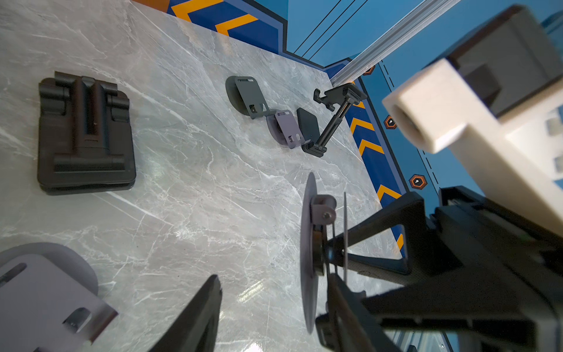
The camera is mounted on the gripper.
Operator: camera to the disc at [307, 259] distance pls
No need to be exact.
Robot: 4 inches
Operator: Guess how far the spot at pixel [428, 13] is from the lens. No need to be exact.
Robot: 21 inches
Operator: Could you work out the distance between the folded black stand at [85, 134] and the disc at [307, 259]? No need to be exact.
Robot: 9 inches
